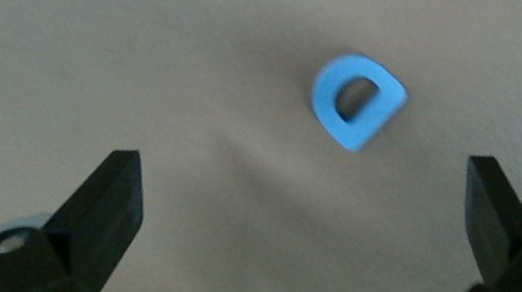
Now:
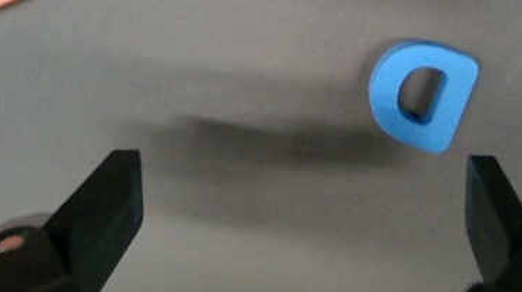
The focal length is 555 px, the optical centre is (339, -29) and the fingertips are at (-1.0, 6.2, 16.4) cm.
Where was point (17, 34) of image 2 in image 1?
out of view
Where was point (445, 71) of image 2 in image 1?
[381, 90]
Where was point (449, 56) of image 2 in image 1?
[389, 77]
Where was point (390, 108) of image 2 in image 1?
[326, 101]
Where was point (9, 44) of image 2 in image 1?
out of view
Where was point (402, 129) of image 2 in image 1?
[330, 120]
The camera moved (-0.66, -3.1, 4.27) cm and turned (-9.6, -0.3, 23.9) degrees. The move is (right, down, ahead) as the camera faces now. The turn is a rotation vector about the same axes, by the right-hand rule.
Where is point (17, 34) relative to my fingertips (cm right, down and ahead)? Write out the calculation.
In image 1: out of view, so can't triangulate
Estimated depth ≈ 16.9 cm
Right of the camera = (x − centre x) × depth / focal length = (17 − 339) × 16.9 / 555 = -9.8 cm
Down from the camera = (y − centre y) × depth / focal length = (34 − (-29)) × 16.9 / 555 = 1.9 cm
Offset = (right, down, depth) − fingertips = (-9.8, 1.9, 16.9) − (-1.0, 6.2, 16.4) = (-8.8, -4.3, 0.5) cm
Is that point where the fingertips would close? no
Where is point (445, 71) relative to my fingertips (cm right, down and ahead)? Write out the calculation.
In image 1: (381, 90)
Lens distortion: small
With the camera's turn undone = (381, 90) rotated by (9.6, 0.3, -23.9) degrees = (408, -29)
Shift in y = -29 − 71 = -100 px
Pixels from centre = -29 − (-29) = 0 px
Depth = (focal length × move down − pixels from centre × move ahead) / shift = (555 × (-3.1) − 0 × 4.27) / (-100) = (-1720.5 − 0) / (-100) = -1720.5 / (-100) = 17.2 cm
Right of the camera = (x − centre x) × depth / focal length = (445 − 339) × 17.2 / 555 = 3.3 cm
Down from the camera = (y − centre y) × depth / focal length = (71 − (-29)) × 17.2 / 555 = 3.1 cm
Offset = (right, down, depth) − fingertips = (3.3, 3.1, 17.2) − (-1.0, 6.2, 16.4) = (4.3, -3.1, 0.8) cm
Is that point where the fingertips would close? no
